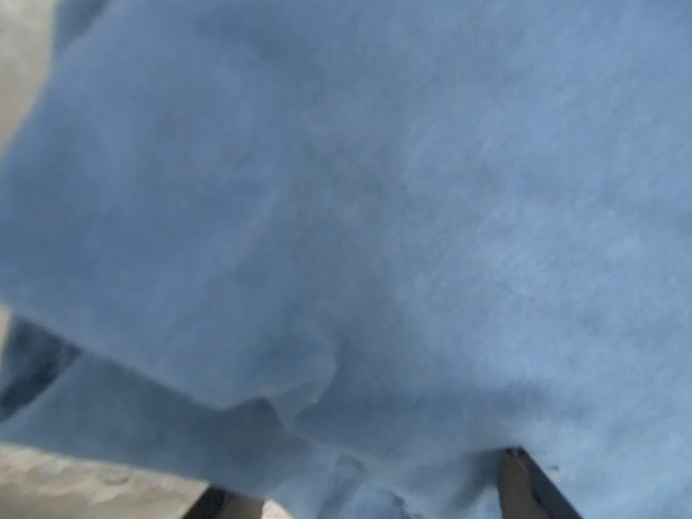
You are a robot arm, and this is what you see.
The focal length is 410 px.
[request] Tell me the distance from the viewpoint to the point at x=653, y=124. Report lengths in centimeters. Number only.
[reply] 6.9
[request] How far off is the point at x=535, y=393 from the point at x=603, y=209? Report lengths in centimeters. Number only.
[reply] 4.2
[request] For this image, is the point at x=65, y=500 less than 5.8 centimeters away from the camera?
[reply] No.
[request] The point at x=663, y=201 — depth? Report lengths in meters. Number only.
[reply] 0.074
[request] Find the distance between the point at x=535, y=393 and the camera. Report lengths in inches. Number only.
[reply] 3.6
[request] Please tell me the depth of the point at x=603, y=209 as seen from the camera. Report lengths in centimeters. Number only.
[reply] 7.5
